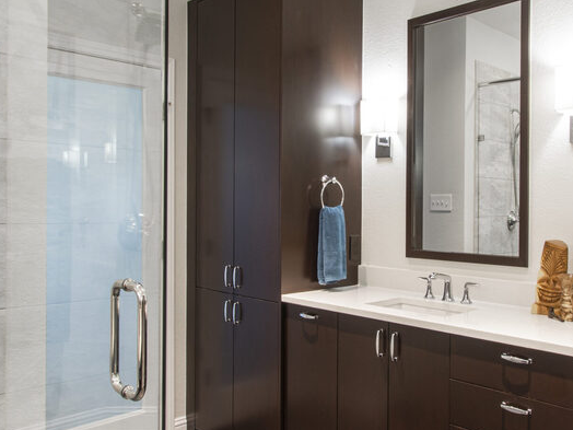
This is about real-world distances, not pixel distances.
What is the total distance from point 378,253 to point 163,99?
1956mm

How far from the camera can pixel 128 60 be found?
1355mm

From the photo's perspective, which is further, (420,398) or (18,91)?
(420,398)

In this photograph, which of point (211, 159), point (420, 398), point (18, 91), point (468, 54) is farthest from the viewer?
point (211, 159)

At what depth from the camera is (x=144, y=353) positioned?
4.20 feet

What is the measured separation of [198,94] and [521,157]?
1.79 meters

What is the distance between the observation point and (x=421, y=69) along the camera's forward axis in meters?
2.86

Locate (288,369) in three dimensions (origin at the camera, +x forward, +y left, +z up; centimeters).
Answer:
(271, -1, -75)

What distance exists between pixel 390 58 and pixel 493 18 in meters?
0.57

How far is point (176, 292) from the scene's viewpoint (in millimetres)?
3322

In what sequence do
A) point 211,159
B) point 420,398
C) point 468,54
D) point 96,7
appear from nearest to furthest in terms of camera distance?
1. point 96,7
2. point 420,398
3. point 468,54
4. point 211,159

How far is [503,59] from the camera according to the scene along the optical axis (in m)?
2.53

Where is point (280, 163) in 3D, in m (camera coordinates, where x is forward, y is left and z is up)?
(2.71, 0.02, 0.24)

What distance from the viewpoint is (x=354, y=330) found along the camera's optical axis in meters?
2.42

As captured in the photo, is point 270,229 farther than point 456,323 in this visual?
Yes

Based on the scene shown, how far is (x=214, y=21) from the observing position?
3.17 meters

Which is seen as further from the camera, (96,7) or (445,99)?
(445,99)

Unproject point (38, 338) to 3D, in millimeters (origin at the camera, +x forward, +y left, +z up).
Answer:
(1664, 703, -357)

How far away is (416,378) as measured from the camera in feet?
7.15

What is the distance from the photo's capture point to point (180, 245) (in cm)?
336

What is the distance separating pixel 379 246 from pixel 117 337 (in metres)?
1.92

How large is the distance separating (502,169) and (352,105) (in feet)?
2.98

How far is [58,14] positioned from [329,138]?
1.60 meters
